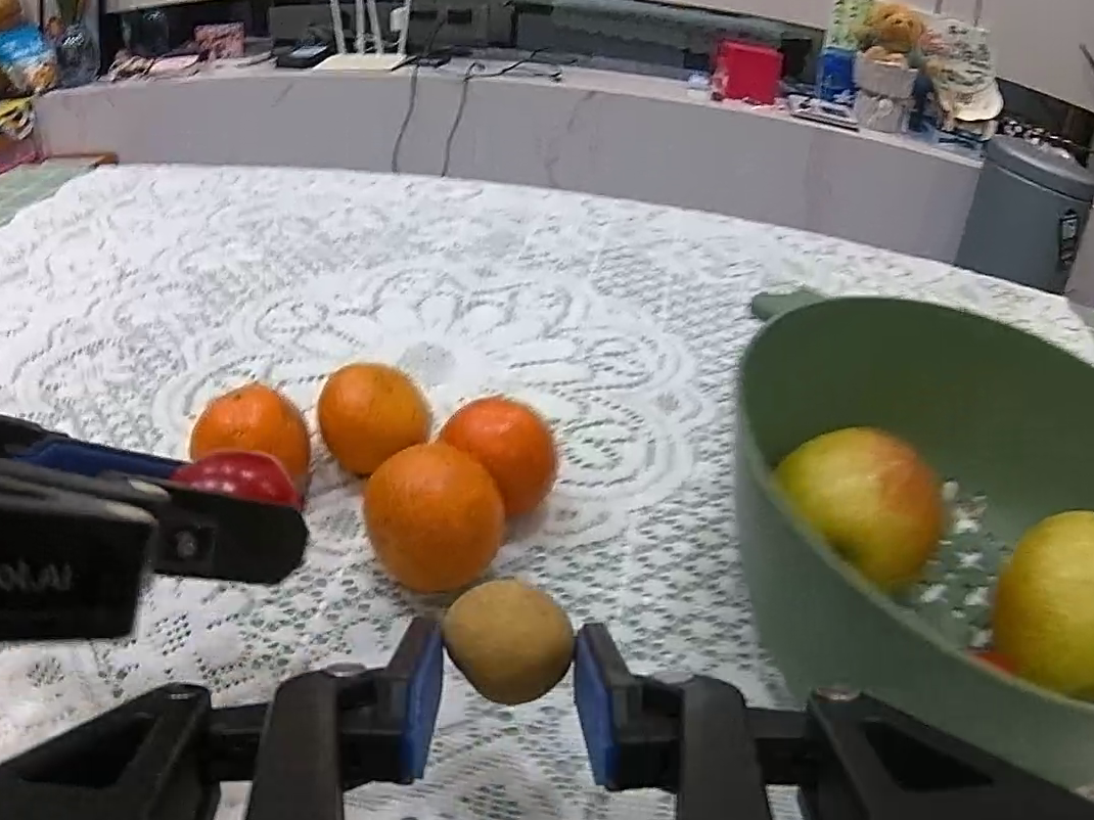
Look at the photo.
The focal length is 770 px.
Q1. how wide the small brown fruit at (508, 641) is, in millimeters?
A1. 23 mm

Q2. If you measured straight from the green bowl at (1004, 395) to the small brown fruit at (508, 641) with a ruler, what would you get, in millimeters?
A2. 250 mm

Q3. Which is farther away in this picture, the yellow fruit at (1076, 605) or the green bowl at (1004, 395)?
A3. the green bowl

